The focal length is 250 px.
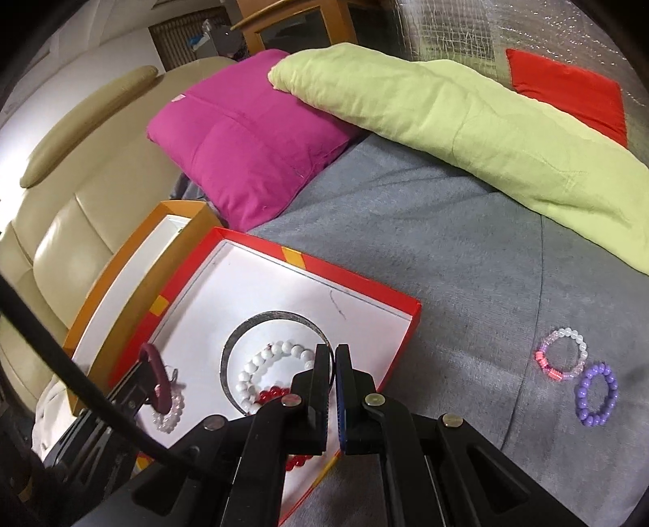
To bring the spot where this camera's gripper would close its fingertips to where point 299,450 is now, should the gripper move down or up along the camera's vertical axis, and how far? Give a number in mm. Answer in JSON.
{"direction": "down", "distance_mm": 18}

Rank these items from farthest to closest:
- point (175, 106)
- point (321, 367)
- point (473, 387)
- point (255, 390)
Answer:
point (175, 106), point (255, 390), point (473, 387), point (321, 367)

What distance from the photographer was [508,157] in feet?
0.641

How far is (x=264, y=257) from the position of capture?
0.262 meters

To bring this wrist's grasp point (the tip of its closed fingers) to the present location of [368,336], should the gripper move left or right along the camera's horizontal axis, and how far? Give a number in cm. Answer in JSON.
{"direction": "right", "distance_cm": 2.9}

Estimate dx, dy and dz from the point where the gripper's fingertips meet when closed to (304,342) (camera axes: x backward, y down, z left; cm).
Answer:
(-6.7, 0.9, 2.1)

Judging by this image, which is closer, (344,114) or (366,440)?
(366,440)

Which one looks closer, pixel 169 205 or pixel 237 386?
pixel 237 386

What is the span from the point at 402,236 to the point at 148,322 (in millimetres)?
311

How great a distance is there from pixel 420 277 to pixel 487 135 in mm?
183

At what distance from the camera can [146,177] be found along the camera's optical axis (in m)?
0.381

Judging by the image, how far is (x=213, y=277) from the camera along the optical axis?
10.84 inches

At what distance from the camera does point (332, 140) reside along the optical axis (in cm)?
33.0

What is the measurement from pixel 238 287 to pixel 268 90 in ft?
1.030

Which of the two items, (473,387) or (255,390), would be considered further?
(255,390)

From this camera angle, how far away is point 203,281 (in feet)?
0.912

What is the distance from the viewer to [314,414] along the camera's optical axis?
0.250 ft

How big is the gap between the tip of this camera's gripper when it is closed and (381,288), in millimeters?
68

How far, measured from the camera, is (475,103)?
0.631 feet

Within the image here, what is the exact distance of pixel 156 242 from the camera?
1.154ft

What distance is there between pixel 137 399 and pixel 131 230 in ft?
1.391

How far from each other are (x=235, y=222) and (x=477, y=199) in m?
0.312

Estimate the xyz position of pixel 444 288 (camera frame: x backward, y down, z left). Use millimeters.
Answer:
(-199, 3, -100)

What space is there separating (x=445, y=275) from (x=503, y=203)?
14.6 cm

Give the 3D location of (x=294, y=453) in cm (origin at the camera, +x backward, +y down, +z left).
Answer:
(-6.9, 5.6, 1.1)

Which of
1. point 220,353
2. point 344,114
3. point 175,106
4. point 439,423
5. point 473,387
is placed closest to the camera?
point 439,423

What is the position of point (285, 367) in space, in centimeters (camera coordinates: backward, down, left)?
(-18.7, 6.4, 3.4)
